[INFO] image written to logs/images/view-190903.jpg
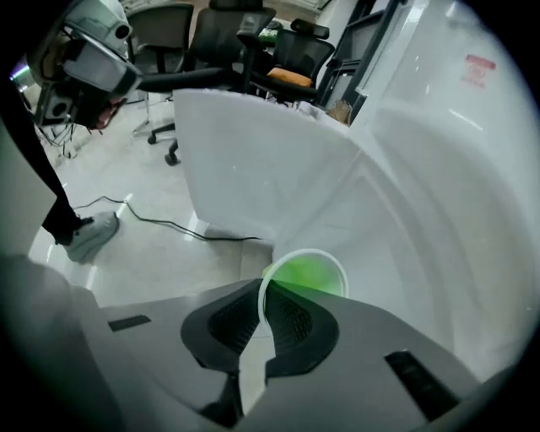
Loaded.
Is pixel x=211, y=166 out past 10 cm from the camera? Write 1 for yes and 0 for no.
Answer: 1
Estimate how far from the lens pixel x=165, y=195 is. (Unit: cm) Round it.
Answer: 46 cm
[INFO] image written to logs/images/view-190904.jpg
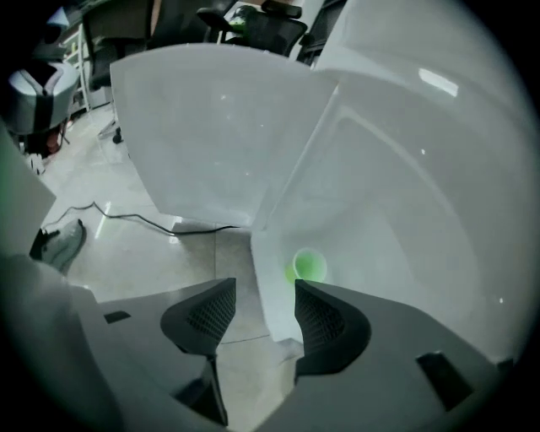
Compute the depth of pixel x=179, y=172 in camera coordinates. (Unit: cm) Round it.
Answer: 21 cm
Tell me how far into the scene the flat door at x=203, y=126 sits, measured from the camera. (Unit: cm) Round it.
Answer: 16 cm
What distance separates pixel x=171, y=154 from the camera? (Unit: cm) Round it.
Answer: 18 cm
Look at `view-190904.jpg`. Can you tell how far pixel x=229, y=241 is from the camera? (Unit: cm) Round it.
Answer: 37 cm
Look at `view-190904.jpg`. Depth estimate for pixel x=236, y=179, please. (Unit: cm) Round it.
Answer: 24 cm
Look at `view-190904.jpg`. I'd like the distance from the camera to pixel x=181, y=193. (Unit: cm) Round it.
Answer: 25 cm
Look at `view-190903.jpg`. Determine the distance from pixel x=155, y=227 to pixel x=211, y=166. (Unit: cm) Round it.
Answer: 36 cm
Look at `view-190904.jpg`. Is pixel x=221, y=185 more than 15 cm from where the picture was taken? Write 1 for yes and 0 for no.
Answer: 1
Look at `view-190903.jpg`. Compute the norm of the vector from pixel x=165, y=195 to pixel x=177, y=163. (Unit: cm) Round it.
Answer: 24 cm
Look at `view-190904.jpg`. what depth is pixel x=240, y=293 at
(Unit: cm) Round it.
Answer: 30 cm
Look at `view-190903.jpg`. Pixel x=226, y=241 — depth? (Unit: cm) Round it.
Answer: 43 cm
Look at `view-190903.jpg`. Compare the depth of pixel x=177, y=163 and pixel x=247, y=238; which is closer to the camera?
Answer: pixel x=247, y=238
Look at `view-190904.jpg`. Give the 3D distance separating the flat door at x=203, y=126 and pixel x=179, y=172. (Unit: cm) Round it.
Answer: 10 cm
